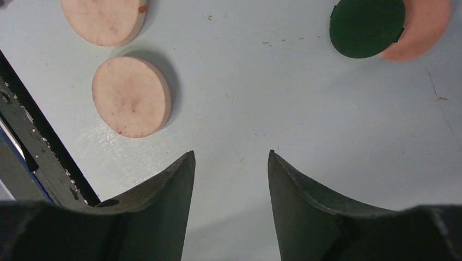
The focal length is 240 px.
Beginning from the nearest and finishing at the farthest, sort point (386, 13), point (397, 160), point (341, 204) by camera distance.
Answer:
1. point (341, 204)
2. point (386, 13)
3. point (397, 160)

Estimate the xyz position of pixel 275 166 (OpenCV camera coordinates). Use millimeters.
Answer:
(22, 19, 123)

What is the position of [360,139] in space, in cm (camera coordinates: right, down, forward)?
(12.0, 0.8, 22.0)

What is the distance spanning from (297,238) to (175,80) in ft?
0.661

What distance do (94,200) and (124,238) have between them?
0.325m

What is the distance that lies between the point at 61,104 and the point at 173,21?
0.588 ft

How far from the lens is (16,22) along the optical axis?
265 millimetres

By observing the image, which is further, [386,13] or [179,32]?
[179,32]

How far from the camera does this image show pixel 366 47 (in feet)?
0.600

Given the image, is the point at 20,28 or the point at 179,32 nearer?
the point at 179,32

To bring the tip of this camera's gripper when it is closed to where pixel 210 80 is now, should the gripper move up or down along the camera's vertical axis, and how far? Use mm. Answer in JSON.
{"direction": "up", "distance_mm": 67}

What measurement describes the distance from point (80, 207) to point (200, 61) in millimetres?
274

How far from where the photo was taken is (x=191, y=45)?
22.9cm

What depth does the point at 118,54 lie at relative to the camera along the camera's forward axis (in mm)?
248

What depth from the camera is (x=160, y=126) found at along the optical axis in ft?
0.823

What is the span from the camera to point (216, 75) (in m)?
0.232

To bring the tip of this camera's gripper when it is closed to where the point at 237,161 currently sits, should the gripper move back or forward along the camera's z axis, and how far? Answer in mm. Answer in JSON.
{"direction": "forward", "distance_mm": 105}

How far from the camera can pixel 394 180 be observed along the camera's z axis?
0.224 m

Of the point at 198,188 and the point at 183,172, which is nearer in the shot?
the point at 183,172

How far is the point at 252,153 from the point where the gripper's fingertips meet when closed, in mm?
101

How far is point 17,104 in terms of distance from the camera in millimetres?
302

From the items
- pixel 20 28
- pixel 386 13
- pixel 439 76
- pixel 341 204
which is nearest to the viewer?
pixel 341 204

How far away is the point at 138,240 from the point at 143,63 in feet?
0.675

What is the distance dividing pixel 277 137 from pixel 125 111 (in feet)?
0.537

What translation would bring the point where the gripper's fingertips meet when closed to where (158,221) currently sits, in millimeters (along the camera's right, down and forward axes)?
(-23, 13, -72)

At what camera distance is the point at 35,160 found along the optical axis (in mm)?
323

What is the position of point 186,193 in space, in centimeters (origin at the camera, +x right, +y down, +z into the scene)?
(-2.4, 3.3, 12.2)
